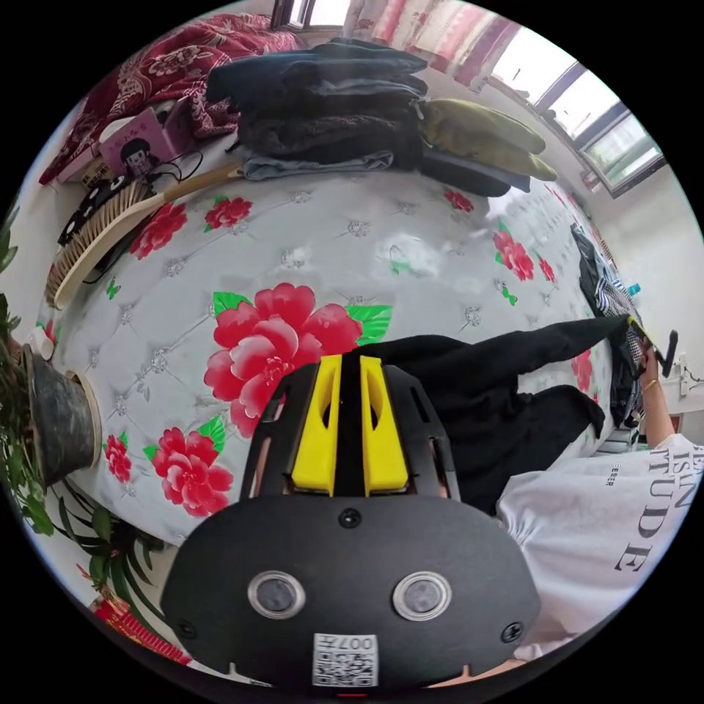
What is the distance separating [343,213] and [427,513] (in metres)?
0.411

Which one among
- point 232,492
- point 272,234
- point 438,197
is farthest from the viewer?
point 438,197

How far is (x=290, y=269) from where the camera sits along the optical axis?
11.24 inches

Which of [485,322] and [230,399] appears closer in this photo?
[230,399]

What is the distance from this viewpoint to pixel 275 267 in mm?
282

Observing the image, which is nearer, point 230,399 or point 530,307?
point 230,399

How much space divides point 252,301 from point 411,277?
254 millimetres

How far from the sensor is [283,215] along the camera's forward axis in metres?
0.298

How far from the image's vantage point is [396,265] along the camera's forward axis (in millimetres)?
322

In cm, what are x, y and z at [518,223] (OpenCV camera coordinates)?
(52.0, -42.4, 44.5)

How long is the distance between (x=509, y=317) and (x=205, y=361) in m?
0.557

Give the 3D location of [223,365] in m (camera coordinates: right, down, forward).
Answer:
(-0.180, 0.011, 0.251)

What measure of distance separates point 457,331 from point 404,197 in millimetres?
307

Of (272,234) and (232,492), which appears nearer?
(232,492)

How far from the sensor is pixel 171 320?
24.2cm

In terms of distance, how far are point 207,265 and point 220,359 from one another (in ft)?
0.520

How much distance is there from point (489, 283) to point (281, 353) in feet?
1.382

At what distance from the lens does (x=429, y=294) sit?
32.6 centimetres

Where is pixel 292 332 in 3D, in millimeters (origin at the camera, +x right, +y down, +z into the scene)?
(-84, -34, 273)

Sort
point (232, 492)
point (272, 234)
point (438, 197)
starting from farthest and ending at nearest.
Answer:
1. point (438, 197)
2. point (272, 234)
3. point (232, 492)

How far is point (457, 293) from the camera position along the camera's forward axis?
33.9cm

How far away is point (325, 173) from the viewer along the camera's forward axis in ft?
1.084

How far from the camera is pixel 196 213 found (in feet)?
0.881
